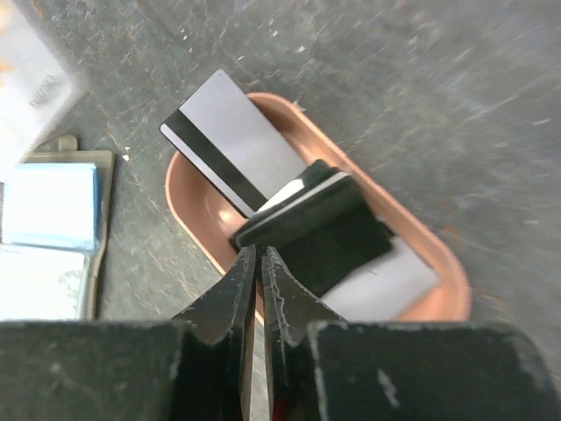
How far away does point column 368, row 147 sit from the point where this was shot? Give it in millimetres. Roughly is fine. Say it as you would aloud.
two hundred sixty-one millimetres
Point column 352, row 32 or point column 408, row 264, which one's closer?
point column 408, row 264
How far into the scene is point column 554, row 326, counting from the camera? Give it in millimetres. Roughly is fine. Say it as you would aloud.
two hundred twenty-one millimetres
Tell me the distance from the viewpoint to point column 223, row 123. Give it in millimetres. Roughly is fine. Say it as you would aloud.
two hundred thirty-nine millimetres
Does the gap between the lens and point column 381, row 217 exceed 120 millimetres? Reply YES or NO.
YES
